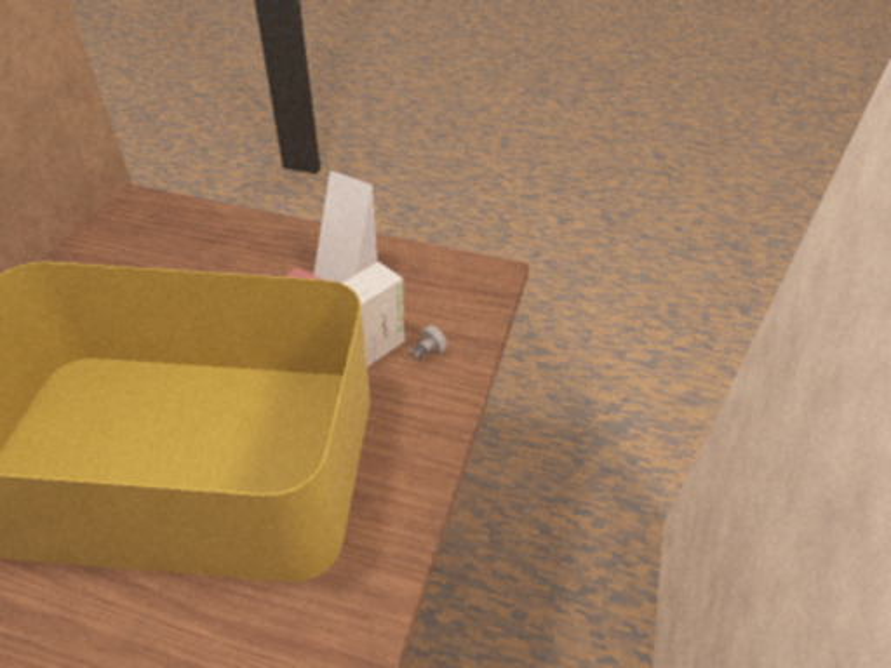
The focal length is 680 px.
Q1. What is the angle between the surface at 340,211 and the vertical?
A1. Approximately 24 deg.

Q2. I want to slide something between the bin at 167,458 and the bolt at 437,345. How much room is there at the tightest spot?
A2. Approximately 6.8 cm.

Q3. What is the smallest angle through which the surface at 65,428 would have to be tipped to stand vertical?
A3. Approximately 90 deg.

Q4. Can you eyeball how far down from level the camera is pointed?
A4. Approximately 45 deg.

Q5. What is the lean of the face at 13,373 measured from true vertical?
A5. Approximately 0 deg.

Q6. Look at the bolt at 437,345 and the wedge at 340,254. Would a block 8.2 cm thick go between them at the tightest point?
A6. Yes.

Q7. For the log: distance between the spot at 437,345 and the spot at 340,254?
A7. Approximately 19.6 cm.

